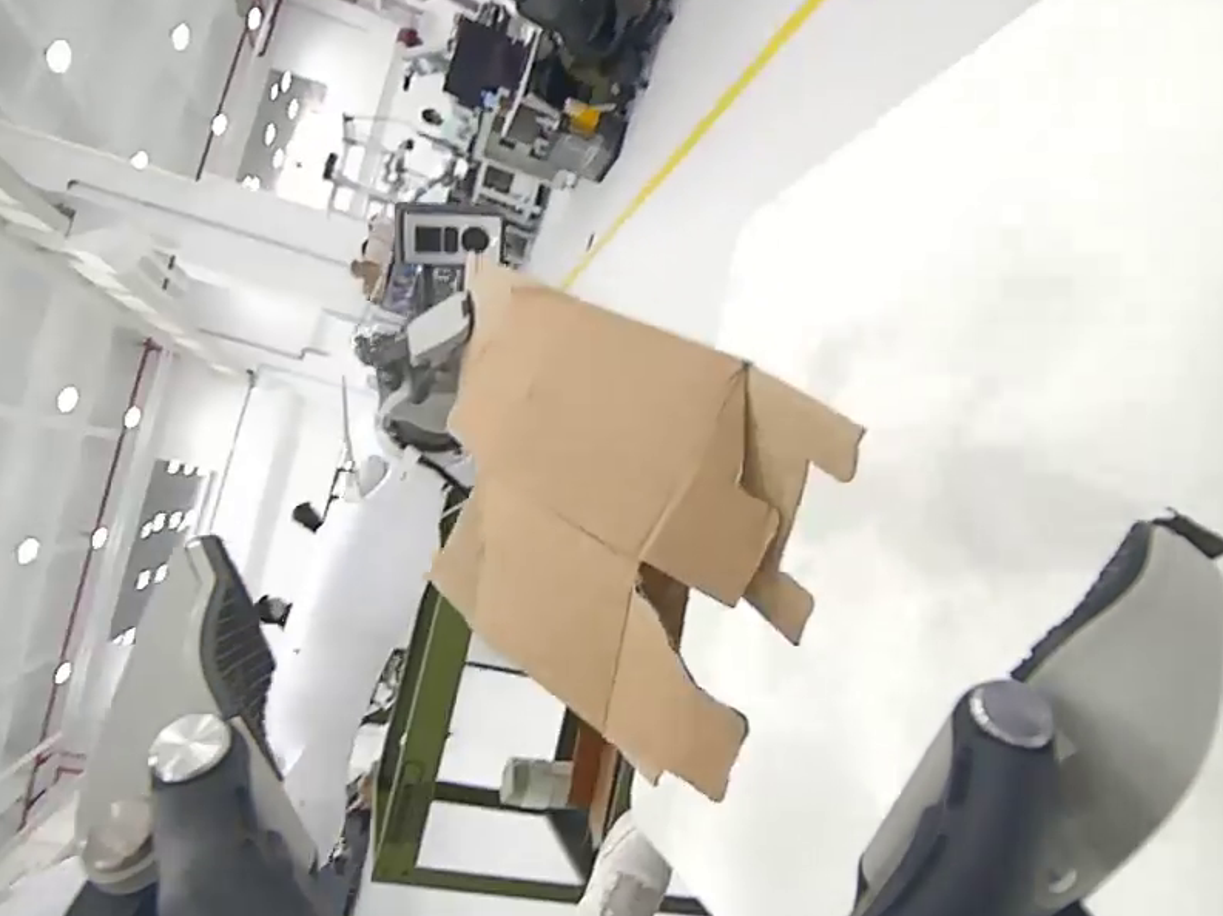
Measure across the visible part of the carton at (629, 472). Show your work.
Physical size ≈ 14.7 cm
Edges: (544, 689), (682, 338)
Size in pixels = √((682 - 544)² + (689 - 338)²) = 377 px
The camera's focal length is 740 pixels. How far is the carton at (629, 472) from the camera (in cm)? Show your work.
Depth = focal length × physical size / size in pixels = 740 × 14.7 / 377 = 28.9 cm
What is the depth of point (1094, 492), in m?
0.312
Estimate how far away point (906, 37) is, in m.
1.674
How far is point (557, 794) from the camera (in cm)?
115.2
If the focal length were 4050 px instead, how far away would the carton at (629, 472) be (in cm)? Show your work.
Depth = focal length × physical size / size in pixels = 4050 × 14.7 / 377 = 157.9 cm
